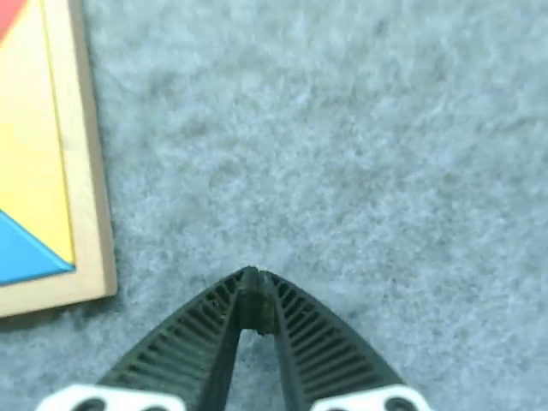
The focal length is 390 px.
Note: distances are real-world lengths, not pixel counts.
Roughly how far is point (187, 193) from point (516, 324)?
4.47 inches

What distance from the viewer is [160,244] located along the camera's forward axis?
13.3 centimetres

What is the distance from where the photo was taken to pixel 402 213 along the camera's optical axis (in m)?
0.127

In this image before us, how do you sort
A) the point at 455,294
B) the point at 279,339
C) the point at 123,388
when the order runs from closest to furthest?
the point at 123,388
the point at 279,339
the point at 455,294

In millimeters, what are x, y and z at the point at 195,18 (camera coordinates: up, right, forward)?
(68, -32, 141)

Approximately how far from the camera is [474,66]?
128 millimetres

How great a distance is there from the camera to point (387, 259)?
0.412ft

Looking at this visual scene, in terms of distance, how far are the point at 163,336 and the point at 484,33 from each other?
5.29 inches

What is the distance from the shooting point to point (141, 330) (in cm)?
13.0

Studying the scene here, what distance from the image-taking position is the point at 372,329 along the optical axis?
12.3 cm

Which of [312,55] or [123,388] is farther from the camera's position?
[312,55]

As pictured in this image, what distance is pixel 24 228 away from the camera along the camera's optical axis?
0.130 metres

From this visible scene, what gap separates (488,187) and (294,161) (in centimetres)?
6.3

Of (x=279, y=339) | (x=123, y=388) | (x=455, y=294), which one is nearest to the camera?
(x=123, y=388)

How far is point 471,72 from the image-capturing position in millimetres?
128

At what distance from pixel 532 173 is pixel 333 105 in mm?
67

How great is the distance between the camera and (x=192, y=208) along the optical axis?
0.133m

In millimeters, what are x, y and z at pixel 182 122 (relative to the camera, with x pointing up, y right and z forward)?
(29, -36, 137)

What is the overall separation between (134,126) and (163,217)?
0.035 metres

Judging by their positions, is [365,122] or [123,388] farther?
[365,122]

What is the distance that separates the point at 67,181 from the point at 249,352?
8.4 centimetres

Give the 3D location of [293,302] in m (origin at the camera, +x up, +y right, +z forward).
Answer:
(-0.026, 0.002, 0.105)

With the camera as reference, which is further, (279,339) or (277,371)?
(277,371)
